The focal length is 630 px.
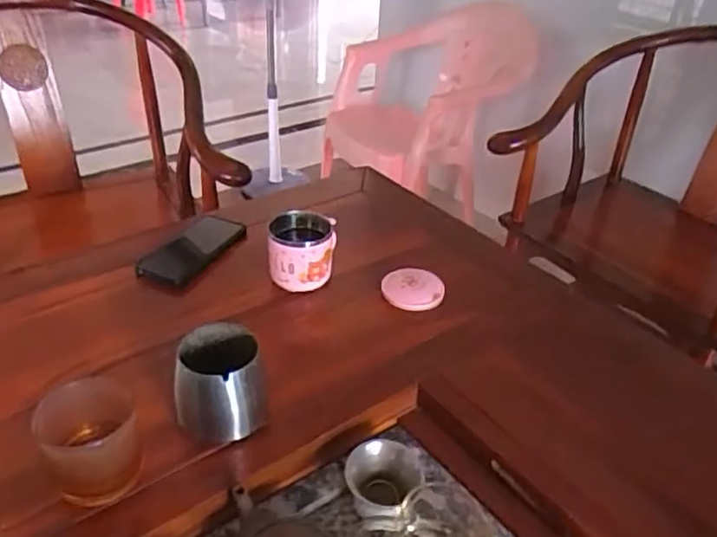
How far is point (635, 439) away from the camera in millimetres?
658

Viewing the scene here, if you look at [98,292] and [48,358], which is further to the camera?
[98,292]

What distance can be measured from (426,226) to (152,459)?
1.694ft

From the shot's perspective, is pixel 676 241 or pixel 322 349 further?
pixel 676 241

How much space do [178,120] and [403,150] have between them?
127.6 centimetres

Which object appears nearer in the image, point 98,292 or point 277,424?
point 277,424

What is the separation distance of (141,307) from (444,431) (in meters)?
0.401

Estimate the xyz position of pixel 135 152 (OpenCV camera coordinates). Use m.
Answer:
(-0.895, -0.469, 2.539)

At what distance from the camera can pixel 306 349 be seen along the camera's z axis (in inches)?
28.84

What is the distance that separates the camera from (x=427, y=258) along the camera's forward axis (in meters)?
0.879

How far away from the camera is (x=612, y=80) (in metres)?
1.845

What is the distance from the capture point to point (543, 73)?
5.739 ft

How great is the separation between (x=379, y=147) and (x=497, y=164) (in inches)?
21.04

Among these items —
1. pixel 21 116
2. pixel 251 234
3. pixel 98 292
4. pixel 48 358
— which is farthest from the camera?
pixel 21 116

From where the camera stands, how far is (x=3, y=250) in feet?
4.552

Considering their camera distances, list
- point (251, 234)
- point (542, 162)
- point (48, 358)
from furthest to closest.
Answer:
point (542, 162) → point (251, 234) → point (48, 358)

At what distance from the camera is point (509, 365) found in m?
0.718

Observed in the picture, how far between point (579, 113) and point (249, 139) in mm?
1748

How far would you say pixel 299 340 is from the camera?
0.749 meters

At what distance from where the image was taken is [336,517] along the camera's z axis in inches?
23.44

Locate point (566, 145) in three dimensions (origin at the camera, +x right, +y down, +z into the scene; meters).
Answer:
(0.646, -0.381, 1.961)

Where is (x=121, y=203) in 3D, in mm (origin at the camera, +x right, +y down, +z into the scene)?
(-569, -157, 1520)

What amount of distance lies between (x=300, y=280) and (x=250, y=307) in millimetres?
72
